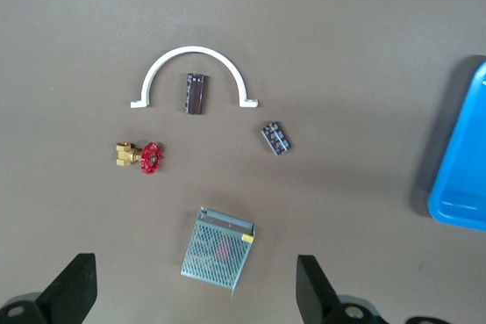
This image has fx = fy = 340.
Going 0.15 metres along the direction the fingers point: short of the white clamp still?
Yes
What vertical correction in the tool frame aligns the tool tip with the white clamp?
Should be 0.096 metres up.
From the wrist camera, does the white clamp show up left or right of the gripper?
Going by the photo, right.
